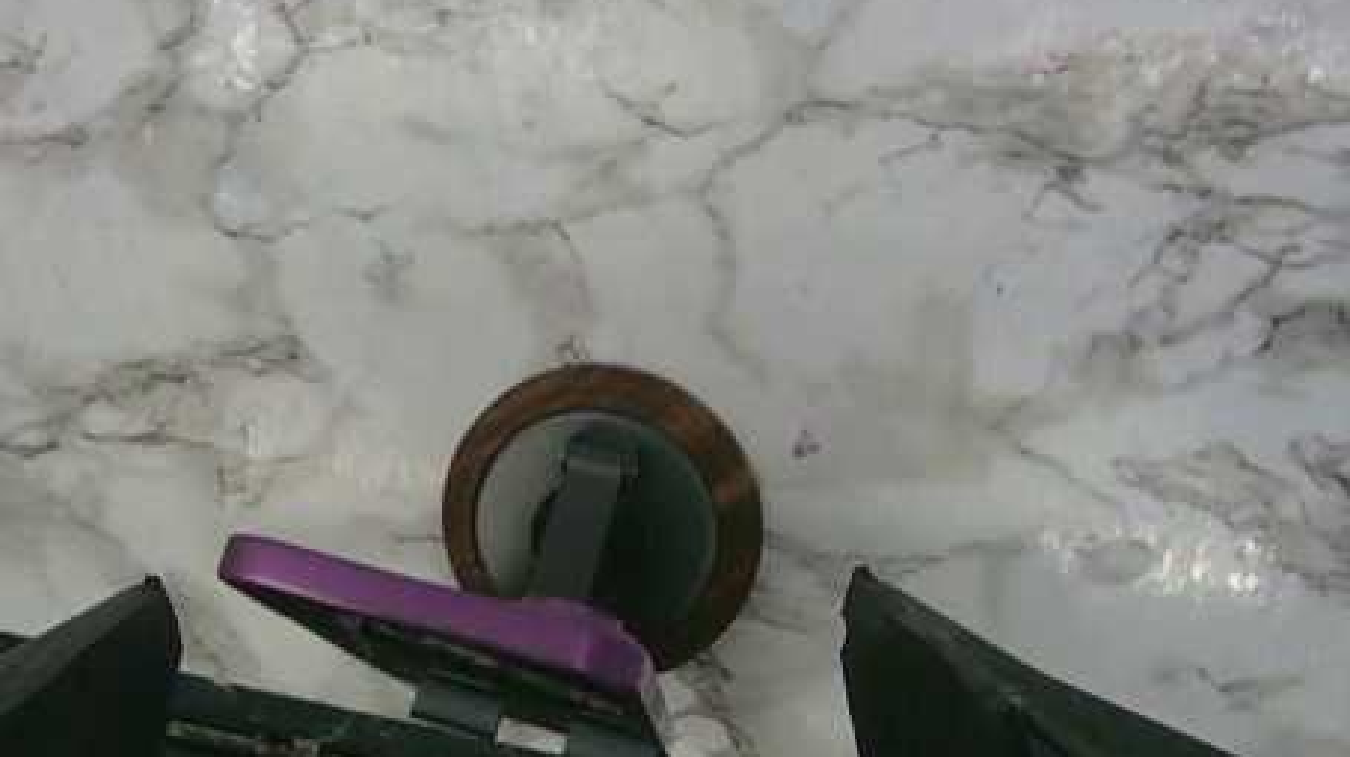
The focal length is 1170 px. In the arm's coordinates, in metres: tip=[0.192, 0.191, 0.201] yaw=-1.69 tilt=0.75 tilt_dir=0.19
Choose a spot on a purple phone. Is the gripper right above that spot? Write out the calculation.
Purple phone: at (556, 660)
Going straight down, the gripper lands at: (713, 421)
Error right in the image ≈ 0.001 m
Error up in the image ≈ -0.012 m
Image right, in the arm's axes = (cos(yaw), sin(yaw)) = (cos(-1.69), sin(-1.69)) = (-0.119, -0.993)
Image up, in the arm's axes = (-sin(yaw), cos(yaw)) = (0.993, -0.119)
Move = error right × image right + error up × image up = 0.001 × (-0.119, -0.993) + (-0.012) × (0.993, -0.119) = (-0.012, 0.000) m
New position = tip + move = (0.192, 0.191) + (-0.012, 0.000) = (0.180, 0.191) m
Length of the move = √((-0.012)² + 0.000²) = 0.012 m
Lined up (within 0.02 m)? 0.012 < 0.02, so yes
